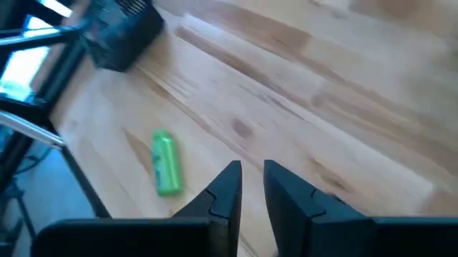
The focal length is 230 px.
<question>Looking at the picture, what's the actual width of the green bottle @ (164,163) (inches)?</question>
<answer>That'd be about 1.4 in.</answer>
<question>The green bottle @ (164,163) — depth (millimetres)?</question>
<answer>Roughly 326 mm from the viewpoint.</answer>
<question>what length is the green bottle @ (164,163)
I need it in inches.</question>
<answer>3.9 in or so.</answer>
